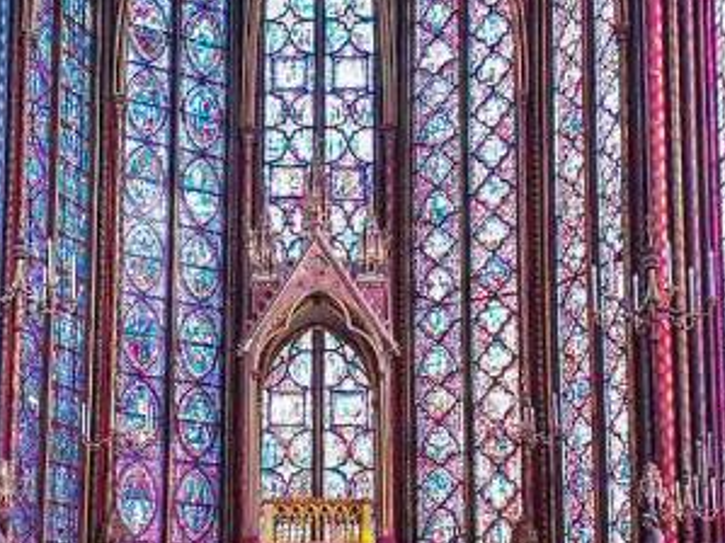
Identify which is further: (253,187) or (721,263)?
(253,187)

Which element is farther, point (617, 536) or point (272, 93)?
point (272, 93)

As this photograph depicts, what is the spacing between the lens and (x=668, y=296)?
28460 millimetres

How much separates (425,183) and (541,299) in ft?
11.6

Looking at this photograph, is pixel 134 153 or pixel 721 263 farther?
pixel 134 153

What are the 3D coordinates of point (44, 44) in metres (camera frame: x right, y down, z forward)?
(-5.49, -3.92, 34.69)

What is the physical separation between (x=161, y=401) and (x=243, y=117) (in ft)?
18.6

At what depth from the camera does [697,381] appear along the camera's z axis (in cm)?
2872

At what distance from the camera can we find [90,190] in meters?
36.2

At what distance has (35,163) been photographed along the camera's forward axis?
33.7 meters

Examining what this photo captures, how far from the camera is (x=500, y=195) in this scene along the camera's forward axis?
37.3 metres

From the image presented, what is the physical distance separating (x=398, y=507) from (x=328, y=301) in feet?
13.6

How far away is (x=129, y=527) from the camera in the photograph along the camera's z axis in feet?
116

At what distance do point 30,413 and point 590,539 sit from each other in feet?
31.2

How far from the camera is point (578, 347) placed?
35.1 meters

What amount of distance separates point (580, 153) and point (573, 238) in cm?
150

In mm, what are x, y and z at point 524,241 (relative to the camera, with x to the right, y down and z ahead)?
(2930, -548, 36392)

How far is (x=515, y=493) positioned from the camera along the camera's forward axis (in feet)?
117

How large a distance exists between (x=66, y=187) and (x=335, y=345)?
219 inches

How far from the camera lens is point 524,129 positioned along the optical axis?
36.7 m

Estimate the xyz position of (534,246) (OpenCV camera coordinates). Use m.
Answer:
(3.09, -0.46, 36.24)
